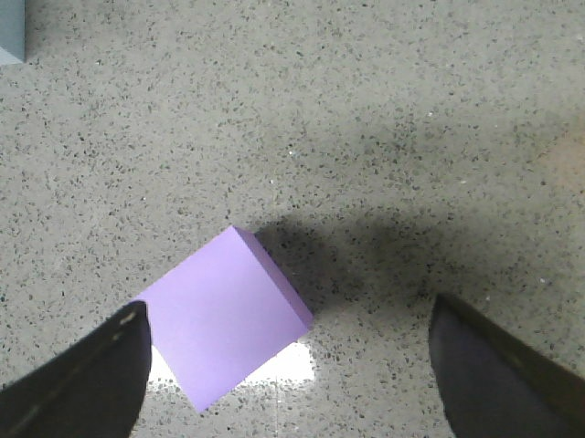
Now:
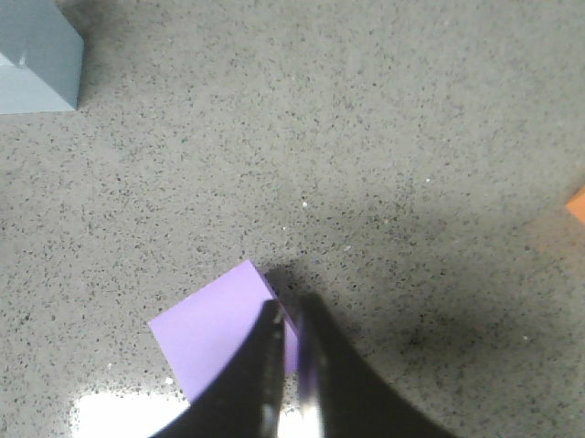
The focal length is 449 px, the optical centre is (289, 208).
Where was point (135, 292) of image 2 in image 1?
[115, 263]
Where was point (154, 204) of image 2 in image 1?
[124, 165]
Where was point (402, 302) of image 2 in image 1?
[407, 252]
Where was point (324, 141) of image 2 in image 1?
[311, 78]
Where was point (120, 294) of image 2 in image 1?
[99, 266]
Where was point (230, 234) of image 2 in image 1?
[213, 193]
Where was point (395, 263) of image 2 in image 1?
[397, 210]
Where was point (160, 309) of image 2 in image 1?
[144, 280]
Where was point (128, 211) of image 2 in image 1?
[96, 174]
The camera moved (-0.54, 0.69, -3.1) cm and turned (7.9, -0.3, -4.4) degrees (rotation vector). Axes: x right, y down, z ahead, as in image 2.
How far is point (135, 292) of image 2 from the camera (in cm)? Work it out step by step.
In image 1: (115, 263)
Lens distortion: small
Without the rotation = (115, 263) rotated by (-7.9, 0.3, 4.4) degrees = (107, 313)
Disparity in x = 107 - 135 = -28 px
Pixels from centre = 107 - 289 = -182 px
Depth = (focal length * move right - pixels from centre * move ahead) / disparity = (449 * (-0.54) - (-182) * (-3.1)) / (-28) = (-242.46 - 564.2) / (-28) = -806.66 / (-28) = 28.8 cm
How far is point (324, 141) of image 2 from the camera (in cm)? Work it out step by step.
In image 1: (311, 78)
Lens distortion: small
Without the rotation = (311, 78) rotated by (-7.9, 0.3, 4.4) degrees = (320, 145)
Disparity in x = 320 - 324 = -4 px, too small to triangulate
Depth ~ 31.5 cm
